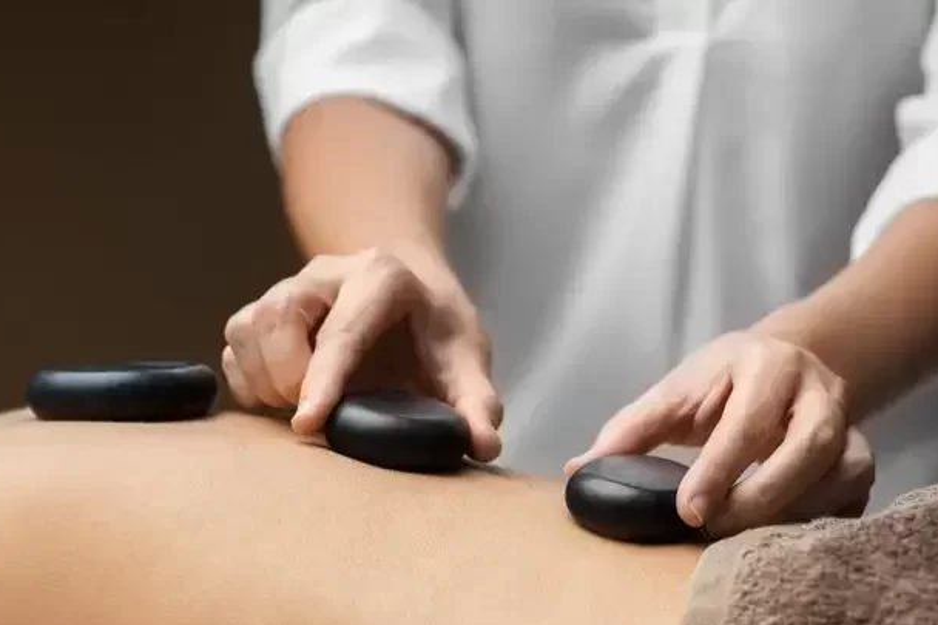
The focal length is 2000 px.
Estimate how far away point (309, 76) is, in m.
1.16
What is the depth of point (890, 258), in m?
1.03
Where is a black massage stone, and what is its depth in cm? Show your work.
Pixel: (124, 392)
Edge pixels: (26, 395), (218, 389)
Size in the image = sqrt((218 - 26)^2 + (395 - 389)^2) = 192 px
Physical size ≈ 7.8 cm
Distance from the camera = focal length * physical size / size in the image = 2000 * 7.8 / 192 = 81.2 cm
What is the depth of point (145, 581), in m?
0.69
